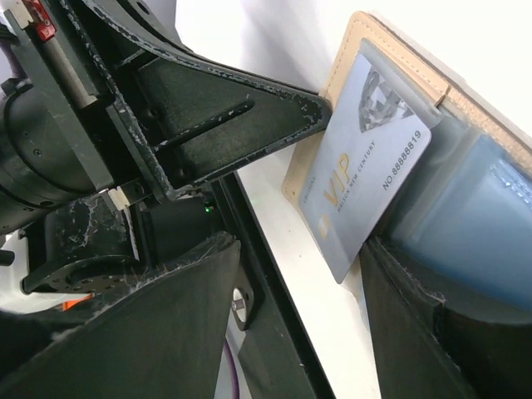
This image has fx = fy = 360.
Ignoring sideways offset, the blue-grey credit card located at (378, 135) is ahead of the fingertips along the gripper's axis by 0.8 in.
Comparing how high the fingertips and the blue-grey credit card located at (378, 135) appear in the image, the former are lower.
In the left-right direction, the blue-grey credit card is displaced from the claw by 1.2 in to the right.
